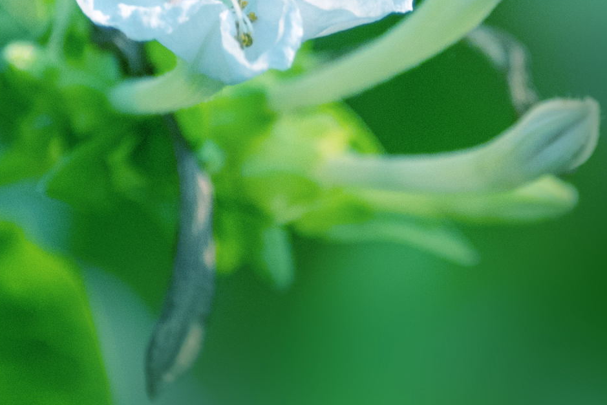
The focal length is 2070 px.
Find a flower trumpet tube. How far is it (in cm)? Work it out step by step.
Position in the image: (479, 164)
Endpoints: (323, 180), (595, 133)
Span in the image = √((595 - 323)² + (180 - 133)²) = 276 px
Actual span ≈ 2.6 cm
Distance from the camera = focal length × actual span / span in the image = 2070 × 2.6 / 276 = 19.5 cm
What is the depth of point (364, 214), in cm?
21.3
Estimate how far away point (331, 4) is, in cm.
17.5
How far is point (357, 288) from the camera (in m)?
0.347
